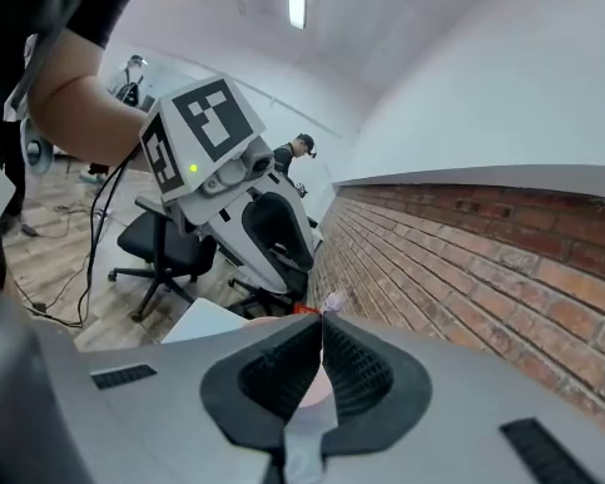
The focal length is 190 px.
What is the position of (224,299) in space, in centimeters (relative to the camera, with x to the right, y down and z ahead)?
(-73.7, 55.0, 174.5)

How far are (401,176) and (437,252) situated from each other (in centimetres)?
46.8

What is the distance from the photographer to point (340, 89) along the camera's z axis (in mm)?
2599

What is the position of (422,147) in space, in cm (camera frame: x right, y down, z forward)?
(55.6, -42.9, 70.3)

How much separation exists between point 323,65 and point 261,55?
1.17 m

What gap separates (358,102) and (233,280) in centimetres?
337.2

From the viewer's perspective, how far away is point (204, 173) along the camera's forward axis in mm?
114

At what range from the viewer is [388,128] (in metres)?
1.34

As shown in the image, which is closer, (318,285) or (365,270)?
(365,270)

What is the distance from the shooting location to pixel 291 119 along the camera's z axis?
277.7 centimetres

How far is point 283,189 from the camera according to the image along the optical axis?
0.659 feet

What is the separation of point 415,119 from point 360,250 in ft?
3.01

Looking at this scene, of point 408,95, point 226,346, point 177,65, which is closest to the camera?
point 226,346

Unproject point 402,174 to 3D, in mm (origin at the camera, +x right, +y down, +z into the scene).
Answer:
(502, -329, 828)

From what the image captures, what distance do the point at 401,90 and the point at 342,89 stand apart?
1.59m

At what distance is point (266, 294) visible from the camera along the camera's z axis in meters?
1.82

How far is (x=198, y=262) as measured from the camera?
3.967 feet

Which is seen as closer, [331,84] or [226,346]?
[226,346]

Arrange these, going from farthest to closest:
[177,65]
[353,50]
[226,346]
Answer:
[177,65] > [353,50] > [226,346]

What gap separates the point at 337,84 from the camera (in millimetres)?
2571

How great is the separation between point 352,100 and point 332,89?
407 millimetres

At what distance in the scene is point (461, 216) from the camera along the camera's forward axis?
1.764 ft

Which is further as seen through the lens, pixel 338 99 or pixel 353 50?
pixel 338 99
